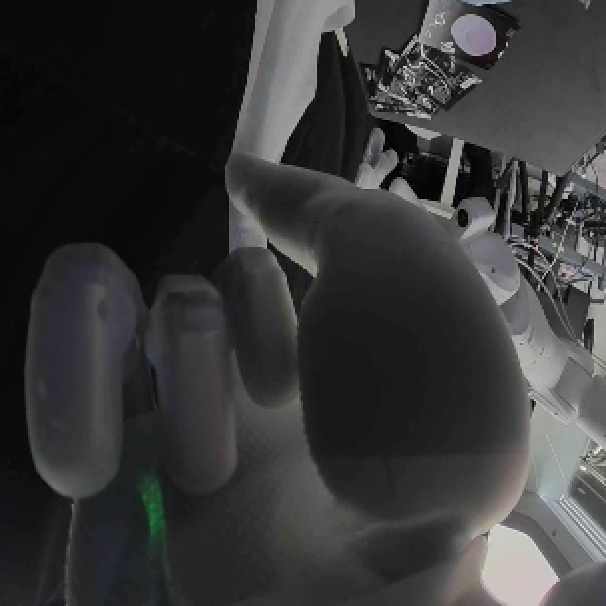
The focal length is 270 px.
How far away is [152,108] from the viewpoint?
16.55 inches

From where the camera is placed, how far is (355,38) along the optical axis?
0.442 meters

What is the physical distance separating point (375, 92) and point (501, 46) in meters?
0.342

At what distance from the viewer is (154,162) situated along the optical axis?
47.2 centimetres

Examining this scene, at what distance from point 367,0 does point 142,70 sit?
17.19 inches

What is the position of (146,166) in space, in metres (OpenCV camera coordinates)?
(-0.322, -0.214, 0.459)

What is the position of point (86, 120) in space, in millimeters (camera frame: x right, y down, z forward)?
(-377, -236, 323)

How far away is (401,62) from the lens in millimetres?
451

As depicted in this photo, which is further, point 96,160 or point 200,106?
point 200,106

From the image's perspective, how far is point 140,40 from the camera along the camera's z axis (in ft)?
1.105

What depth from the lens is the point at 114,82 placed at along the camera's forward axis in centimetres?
33.6

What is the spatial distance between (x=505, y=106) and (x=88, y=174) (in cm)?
84.5

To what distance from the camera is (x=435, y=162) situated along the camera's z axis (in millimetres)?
2280

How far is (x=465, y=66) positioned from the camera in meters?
0.378

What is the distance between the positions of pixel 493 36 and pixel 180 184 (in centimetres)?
67.6

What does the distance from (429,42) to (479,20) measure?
0.362ft

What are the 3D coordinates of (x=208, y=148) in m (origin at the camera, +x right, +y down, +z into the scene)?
(-0.232, -0.296, 0.578)

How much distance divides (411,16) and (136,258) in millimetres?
666

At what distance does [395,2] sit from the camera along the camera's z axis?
322 millimetres
